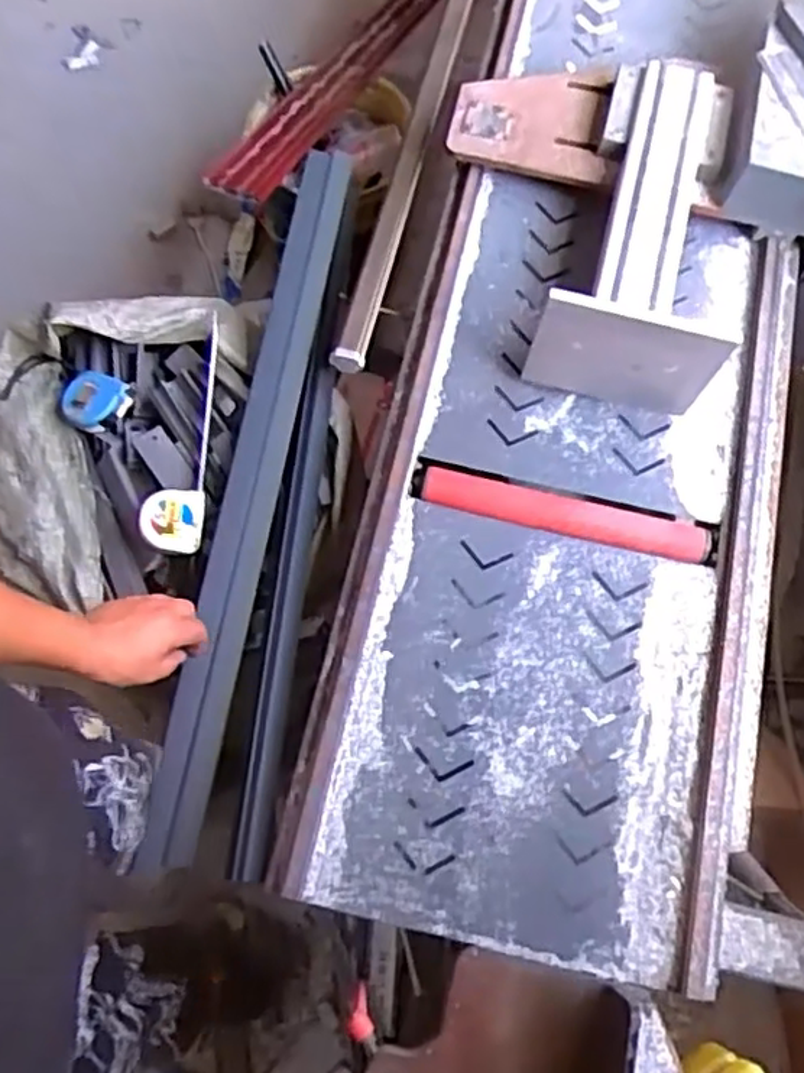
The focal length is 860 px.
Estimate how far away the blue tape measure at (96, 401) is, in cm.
97.2
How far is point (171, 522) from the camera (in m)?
0.910
